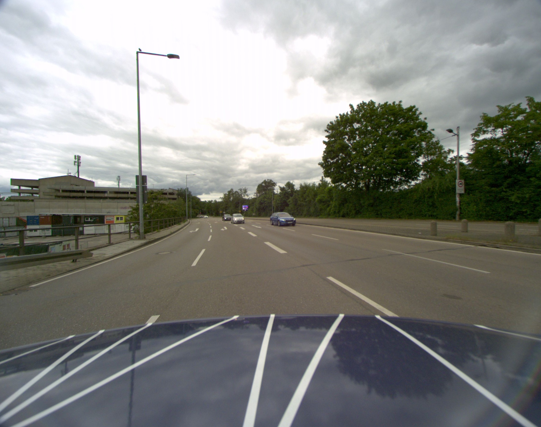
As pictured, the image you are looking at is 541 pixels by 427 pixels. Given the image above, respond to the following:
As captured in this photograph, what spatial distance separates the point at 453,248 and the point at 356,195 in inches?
1081

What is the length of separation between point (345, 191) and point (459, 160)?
13536mm

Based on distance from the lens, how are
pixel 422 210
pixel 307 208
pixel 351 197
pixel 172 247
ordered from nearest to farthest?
1. pixel 172 247
2. pixel 422 210
3. pixel 351 197
4. pixel 307 208

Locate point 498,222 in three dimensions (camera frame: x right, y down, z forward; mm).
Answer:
(17801, 724, 15685)

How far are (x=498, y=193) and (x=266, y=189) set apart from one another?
60.8 metres

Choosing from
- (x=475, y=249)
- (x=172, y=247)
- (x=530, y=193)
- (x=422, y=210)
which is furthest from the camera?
(x=422, y=210)

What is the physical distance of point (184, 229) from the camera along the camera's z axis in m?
22.5

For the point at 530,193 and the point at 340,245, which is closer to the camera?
the point at 340,245

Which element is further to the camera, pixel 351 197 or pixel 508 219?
pixel 351 197

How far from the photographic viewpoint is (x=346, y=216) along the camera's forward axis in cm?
3299

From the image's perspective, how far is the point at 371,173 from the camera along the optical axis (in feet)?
74.0

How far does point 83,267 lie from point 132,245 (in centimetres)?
409

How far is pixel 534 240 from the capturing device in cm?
810

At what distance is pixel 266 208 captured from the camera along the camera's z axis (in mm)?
67339

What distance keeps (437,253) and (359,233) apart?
6.48m

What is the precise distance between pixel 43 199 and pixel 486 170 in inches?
4804

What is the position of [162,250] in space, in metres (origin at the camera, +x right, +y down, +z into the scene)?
(-5.28, 1.81, 10.14)

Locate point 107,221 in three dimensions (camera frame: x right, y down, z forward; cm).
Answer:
(-4939, 226, 6288)

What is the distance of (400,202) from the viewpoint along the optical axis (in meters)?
24.1

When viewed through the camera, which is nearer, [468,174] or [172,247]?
[172,247]

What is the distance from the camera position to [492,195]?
630 inches

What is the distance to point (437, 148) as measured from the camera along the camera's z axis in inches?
865

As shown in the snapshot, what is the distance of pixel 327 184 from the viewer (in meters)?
45.3
